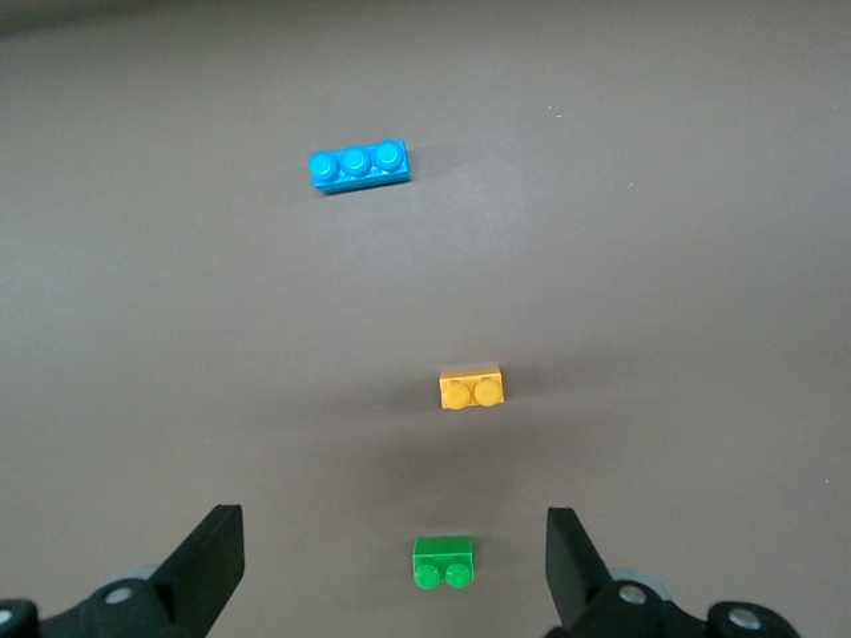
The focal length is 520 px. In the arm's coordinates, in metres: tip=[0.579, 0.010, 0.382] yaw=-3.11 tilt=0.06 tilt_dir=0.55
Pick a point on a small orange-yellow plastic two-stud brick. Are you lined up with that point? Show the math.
Small orange-yellow plastic two-stud brick: at (466, 388)
Going straight down, the gripper lands at: (439, 339)
Gap right in the picture: about 0.028 m
Gap up in the picture: about -0.042 m
Picture right, in the arm's axes = (cos(yaw), sin(yaw)) = (cos(-3.11), sin(-3.11)) = (-1.000, -0.032)
Picture up, in the arm's axes = (-sin(yaw), cos(yaw)) = (0.032, -1.000)
Move = gap right * picture right + gap up * picture up = 0.028 * (-1.000, -0.032) + (-0.042) * (0.032, -1.000) = (-0.029, 0.041) m
Goal = tip + move = (0.579, 0.010) + (-0.029, 0.041) = (0.550, 0.051) m
Length of the move = sqrt((-0.029)^2 + 0.041^2) = 0.050 m
Lined up (within 0.02 m)? 0.050 >= 0.02, so no
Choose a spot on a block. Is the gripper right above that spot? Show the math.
Block: at (376, 165)
Going straight down, the gripper lands at: (439, 339)
Gap right in the picture: about -0.055 m
Gap up in the picture: about 0.177 m
Picture right, in the arm's axes = (cos(yaw), sin(yaw)) = (cos(-3.11), sin(-3.11)) = (-1.000, -0.032)
Picture up, in the arm's axes = (-sin(yaw), cos(yaw)) = (0.032, -1.000)
Move = gap right * picture right + gap up * picture up = -0.055 * (-1.000, -0.032) + 0.177 * (0.032, -1.000) = (0.061, -0.175) m
Goal = tip + move = (0.579, 0.010) + (0.061, -0.175) = (0.640, -0.165) m
Length of the move = sqrt(0.061^2 + (-0.175)^2) = 0.185 m
Lined up (within 0.02 m)? 0.185 >= 0.02, so no
